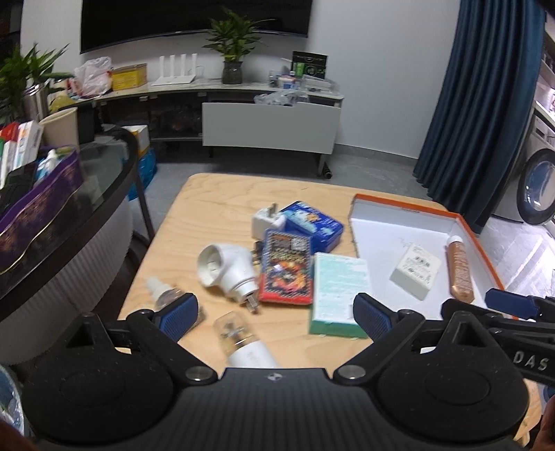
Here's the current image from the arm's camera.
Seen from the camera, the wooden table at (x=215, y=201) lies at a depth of 43.9 cm.
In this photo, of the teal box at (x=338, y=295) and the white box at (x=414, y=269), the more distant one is the white box.
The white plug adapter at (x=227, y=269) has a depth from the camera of 26.8 cm.
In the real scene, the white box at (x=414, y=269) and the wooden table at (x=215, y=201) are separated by 33.6 cm, point to point.
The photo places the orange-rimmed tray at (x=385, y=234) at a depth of 41.2 cm.
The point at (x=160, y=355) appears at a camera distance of 6.7 cm.
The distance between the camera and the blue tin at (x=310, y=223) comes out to 36.3 cm.
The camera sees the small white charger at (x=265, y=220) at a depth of 34.6 cm.
